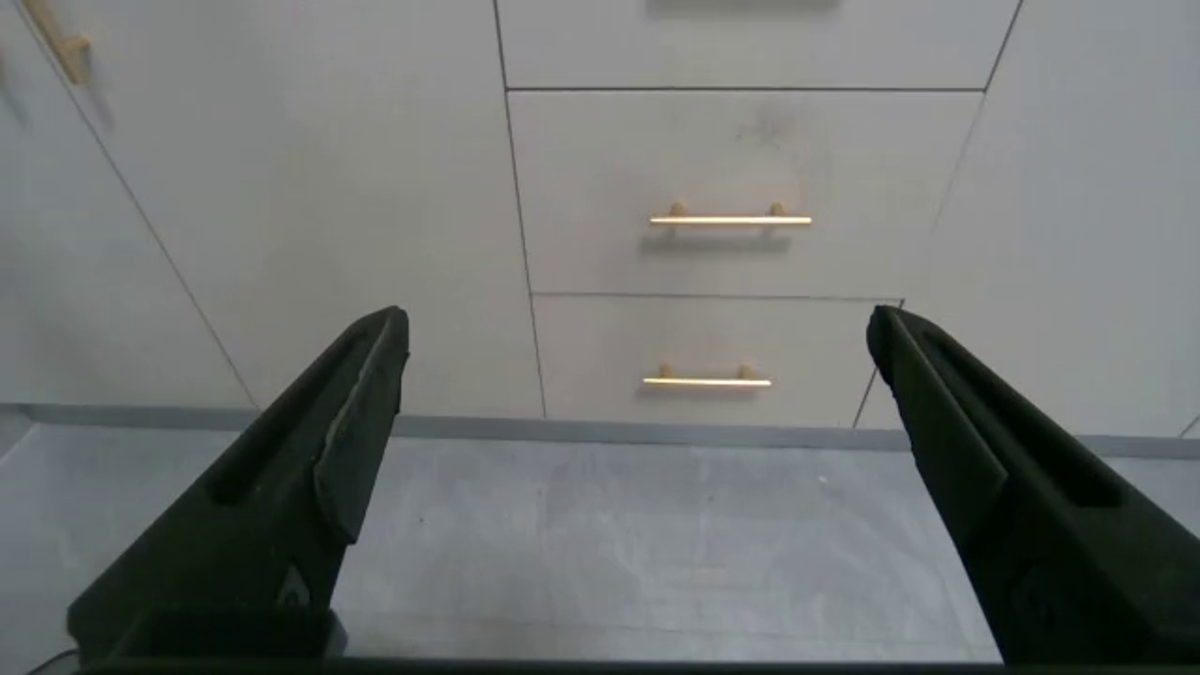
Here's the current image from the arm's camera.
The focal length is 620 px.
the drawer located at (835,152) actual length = 15 inches.
